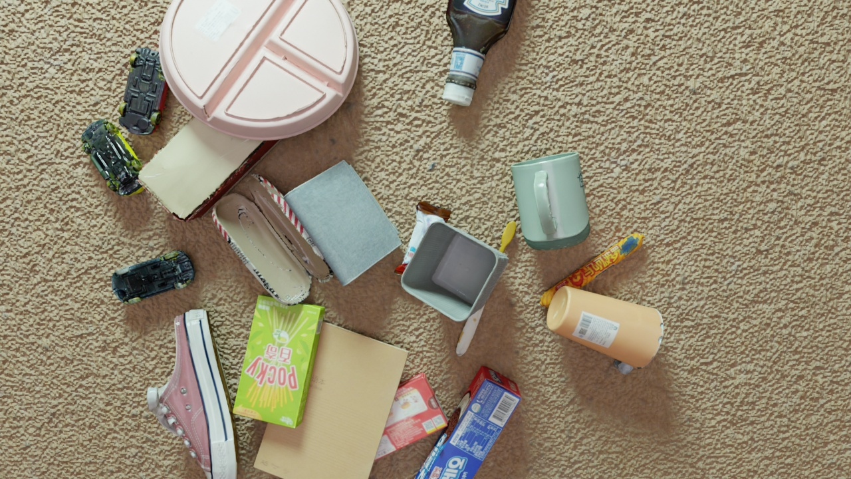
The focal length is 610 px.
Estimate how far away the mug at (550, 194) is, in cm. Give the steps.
Edges: (543, 157), (560, 248)
True span ~ 11.1 cm
Span in pixels = sqrt((560 - 543)**2 + (248 - 157)**2) = 93 px
Distance from the camera = focal length * true span / span in pixels = 610 * 11.1 / 93 = 72.8 cm
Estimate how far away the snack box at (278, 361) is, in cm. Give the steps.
Edges: (298, 303), (271, 423)
True span ~ 15.7 cm
Span in pixels = sqrt((298 - 271)**2 + (423 - 303)**2) = 123 px
Distance from the camera = focal length * true span / span in pixels = 610 * 15.7 / 123 = 77.9 cm
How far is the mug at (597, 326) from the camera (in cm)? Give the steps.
Edges: (551, 299), (660, 346)
True span ~ 14.6 cm
Span in pixels = sqrt((660 - 551)**2 + (346 - 299)**2) = 119 px
Distance from the camera = focal length * true span / span in pixels = 610 * 14.6 / 119 = 74.8 cm
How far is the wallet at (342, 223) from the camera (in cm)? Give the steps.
Edges: (314, 176), (373, 265)
True span ~ 13.2 cm
Span in pixels = sqrt((373 - 314)**2 + (265 - 176)**2) = 107 px
Distance from the camera = focal length * true span / span in pixels = 610 * 13.2 / 107 = 75.3 cm
